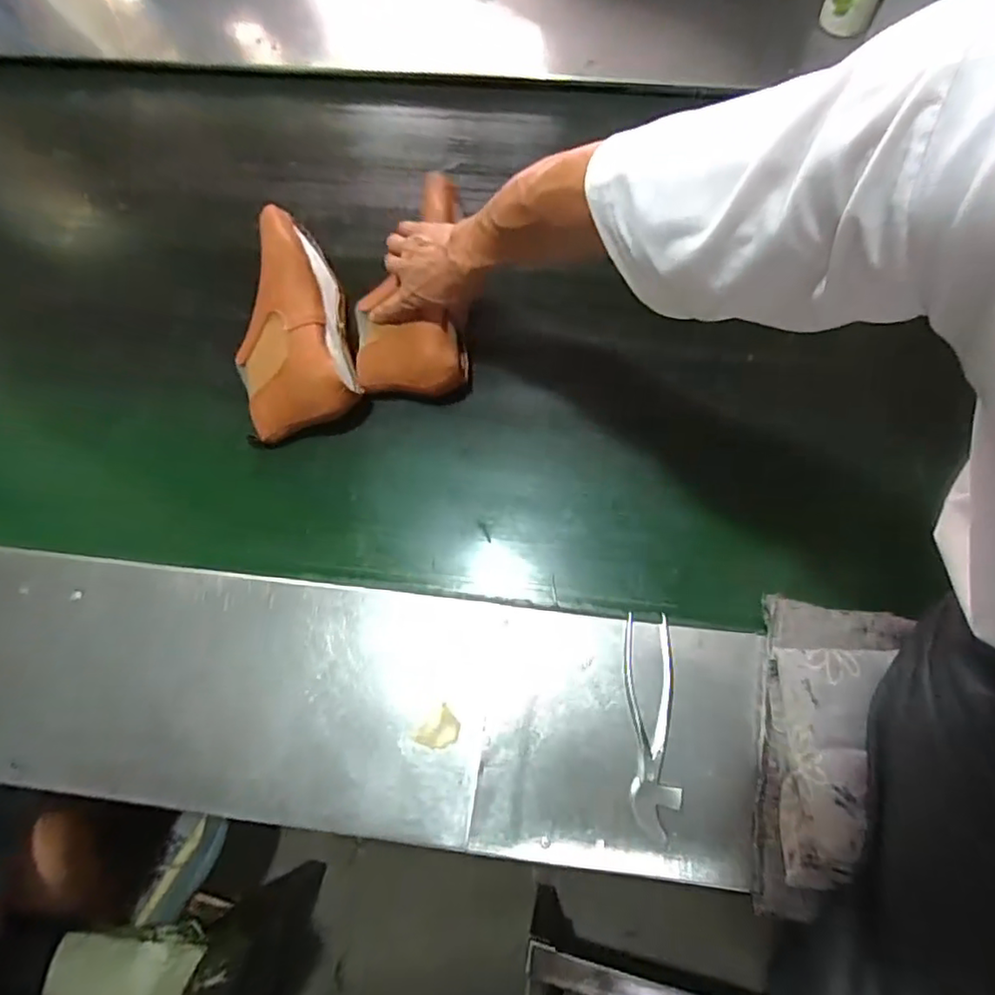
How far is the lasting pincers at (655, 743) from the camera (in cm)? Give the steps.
Opposite edges: (634, 620), (645, 833)
True size ≈ 20.4 cm
Apparent size = √((645 - 634)² + (833 - 620)²) = 213 px
Focal length ≈ 600 px
Depth = focal length · true size / apparent size = 600 · 20.4 / 213 = 57.5 cm
